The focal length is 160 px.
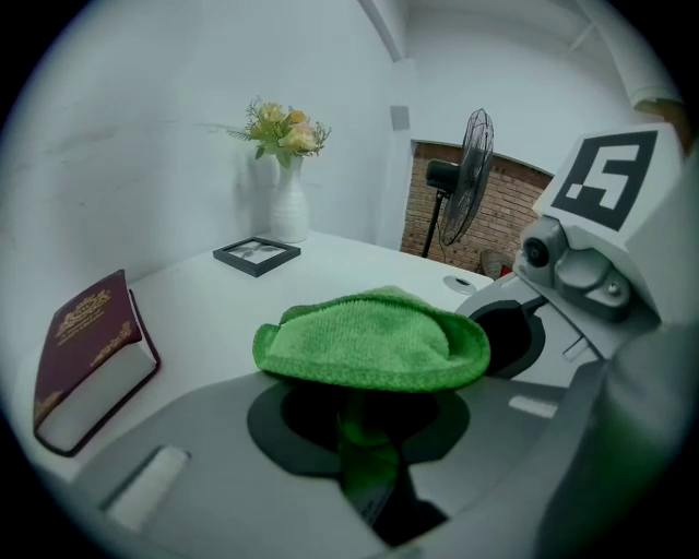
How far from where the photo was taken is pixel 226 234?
13.80 inches

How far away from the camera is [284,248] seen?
1.051ft

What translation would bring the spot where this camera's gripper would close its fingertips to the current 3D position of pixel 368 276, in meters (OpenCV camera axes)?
(0.021, -0.053, 0.168)

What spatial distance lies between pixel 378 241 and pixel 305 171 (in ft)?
3.67

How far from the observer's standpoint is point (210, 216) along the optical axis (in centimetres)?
30.0

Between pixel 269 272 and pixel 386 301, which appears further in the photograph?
pixel 269 272

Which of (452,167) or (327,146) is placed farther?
(452,167)

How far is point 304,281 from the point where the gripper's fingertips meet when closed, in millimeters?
166

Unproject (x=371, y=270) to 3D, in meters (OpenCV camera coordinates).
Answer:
(0.037, -0.011, 0.298)

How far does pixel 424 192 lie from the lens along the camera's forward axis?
4.919 feet

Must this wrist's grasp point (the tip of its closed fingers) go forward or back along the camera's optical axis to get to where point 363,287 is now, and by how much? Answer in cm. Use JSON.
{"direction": "forward", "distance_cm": 13.7}

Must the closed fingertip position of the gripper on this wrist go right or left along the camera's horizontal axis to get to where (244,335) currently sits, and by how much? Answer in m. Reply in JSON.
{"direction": "left", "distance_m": 0.119}

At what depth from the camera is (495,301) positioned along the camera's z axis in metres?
0.09

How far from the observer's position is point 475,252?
4.775 ft

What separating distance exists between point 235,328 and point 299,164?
1.162 ft

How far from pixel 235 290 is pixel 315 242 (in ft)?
0.76

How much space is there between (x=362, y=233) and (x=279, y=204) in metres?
0.86

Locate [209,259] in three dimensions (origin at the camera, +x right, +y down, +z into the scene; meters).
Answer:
(-0.294, -0.035, 0.277)

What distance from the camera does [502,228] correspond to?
124.9cm

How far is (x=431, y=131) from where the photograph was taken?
1.09 metres

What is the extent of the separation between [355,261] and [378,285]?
0.294ft

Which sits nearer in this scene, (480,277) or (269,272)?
(269,272)

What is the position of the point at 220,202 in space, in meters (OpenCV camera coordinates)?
(-0.312, -0.176, 0.311)

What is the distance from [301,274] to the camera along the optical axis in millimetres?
265

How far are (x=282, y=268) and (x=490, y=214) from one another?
1875mm

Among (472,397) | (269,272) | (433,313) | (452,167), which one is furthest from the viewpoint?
(452,167)

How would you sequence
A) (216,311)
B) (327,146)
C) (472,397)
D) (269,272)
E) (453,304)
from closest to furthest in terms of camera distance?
1. (472,397)
2. (216,311)
3. (453,304)
4. (269,272)
5. (327,146)
